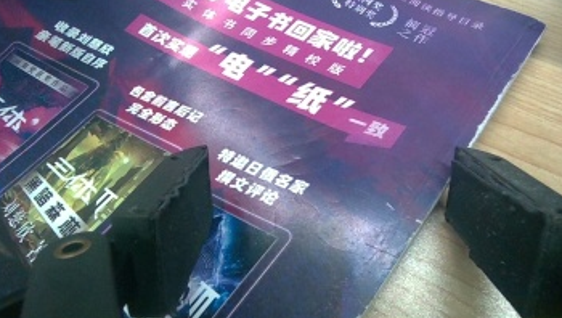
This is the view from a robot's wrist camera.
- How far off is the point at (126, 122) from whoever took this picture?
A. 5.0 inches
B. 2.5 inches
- A
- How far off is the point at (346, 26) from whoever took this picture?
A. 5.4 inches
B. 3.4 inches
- A
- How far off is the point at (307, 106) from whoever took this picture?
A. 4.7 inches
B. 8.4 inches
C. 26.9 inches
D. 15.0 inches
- A
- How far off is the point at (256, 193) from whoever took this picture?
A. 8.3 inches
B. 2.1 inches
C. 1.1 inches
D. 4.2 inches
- D
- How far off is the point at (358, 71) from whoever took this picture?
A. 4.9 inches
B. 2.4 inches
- A
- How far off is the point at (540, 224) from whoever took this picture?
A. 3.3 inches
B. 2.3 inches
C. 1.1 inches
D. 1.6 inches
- B
